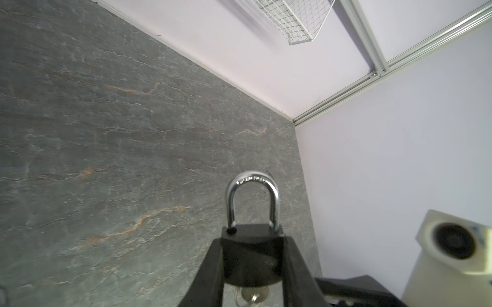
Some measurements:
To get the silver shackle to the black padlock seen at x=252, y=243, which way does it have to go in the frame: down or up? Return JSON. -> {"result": "down"}
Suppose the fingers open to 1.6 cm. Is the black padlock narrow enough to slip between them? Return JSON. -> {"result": false}
